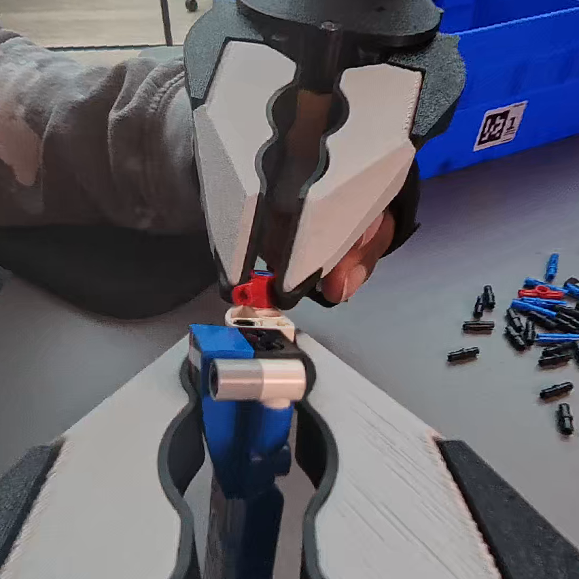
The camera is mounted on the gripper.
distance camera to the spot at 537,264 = 36.3 cm
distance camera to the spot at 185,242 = 35.4 cm
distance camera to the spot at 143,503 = 7.7 cm
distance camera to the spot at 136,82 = 32.2 cm
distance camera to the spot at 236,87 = 17.6 cm
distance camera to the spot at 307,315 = 32.1 cm
